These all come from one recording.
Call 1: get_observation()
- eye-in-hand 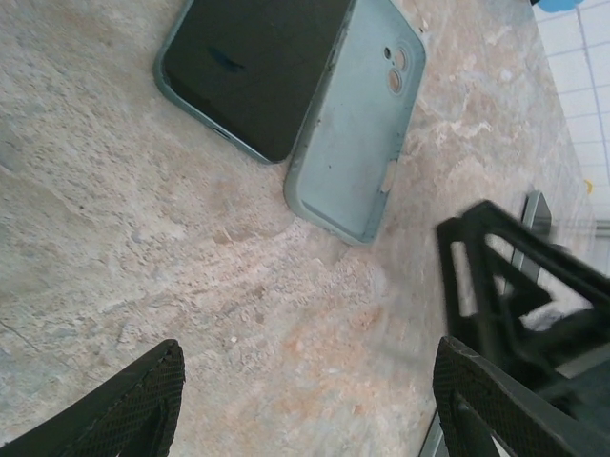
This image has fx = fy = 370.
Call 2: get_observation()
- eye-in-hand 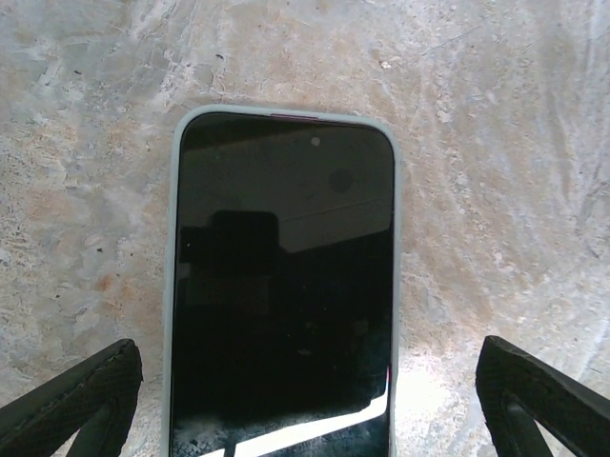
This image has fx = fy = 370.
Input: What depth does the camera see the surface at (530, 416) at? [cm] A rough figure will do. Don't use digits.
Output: eight centimetres
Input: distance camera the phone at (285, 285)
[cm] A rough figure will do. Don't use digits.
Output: twelve centimetres
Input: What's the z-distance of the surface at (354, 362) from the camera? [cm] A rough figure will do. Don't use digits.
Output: twelve centimetres
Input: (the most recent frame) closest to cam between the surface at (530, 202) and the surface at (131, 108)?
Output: the surface at (131, 108)
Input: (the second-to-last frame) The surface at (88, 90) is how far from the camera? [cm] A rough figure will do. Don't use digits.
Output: thirteen centimetres
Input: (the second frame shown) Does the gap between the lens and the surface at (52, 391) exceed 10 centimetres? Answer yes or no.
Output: no
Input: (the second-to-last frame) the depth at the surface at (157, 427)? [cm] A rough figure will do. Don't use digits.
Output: eight centimetres
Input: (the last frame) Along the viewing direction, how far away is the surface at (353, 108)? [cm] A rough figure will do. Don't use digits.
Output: fourteen centimetres
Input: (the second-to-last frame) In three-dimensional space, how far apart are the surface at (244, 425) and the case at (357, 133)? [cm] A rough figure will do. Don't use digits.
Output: seventeen centimetres
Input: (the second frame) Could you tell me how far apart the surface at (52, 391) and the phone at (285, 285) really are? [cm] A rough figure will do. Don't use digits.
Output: six centimetres
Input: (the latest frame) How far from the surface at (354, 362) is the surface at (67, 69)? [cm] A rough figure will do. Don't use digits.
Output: thirteen centimetres
